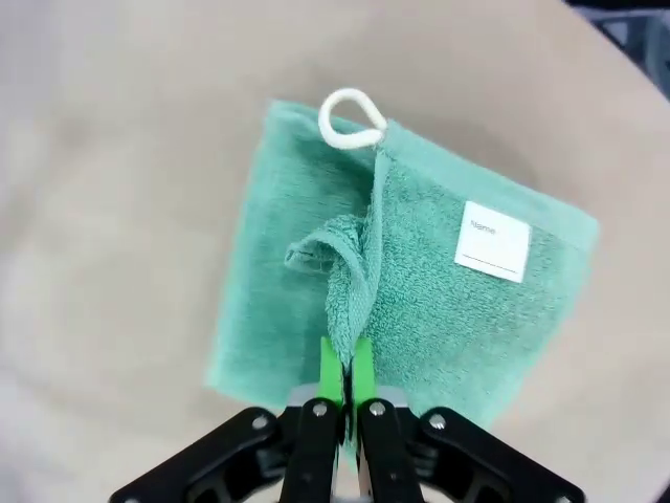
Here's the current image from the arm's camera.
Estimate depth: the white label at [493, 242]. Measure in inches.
Its depth is about 6.0 in.

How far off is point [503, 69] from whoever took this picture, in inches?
About 7.4 in.

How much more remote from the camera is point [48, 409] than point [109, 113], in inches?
The gap is 1.6 in.

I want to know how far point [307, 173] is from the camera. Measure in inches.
Roughly 7.2 in from the viewpoint.

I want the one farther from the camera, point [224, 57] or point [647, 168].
That's point [647, 168].

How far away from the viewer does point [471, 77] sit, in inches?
Somewhere near 7.3 in.

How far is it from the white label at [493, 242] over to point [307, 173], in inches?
roughly 3.7 in

